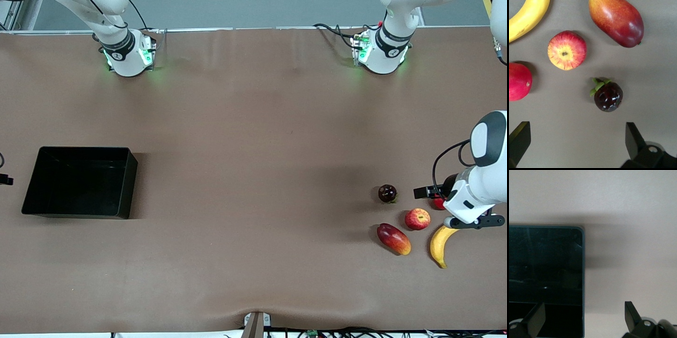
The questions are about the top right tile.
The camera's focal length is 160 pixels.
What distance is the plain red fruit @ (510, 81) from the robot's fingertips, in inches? 7.4 inches
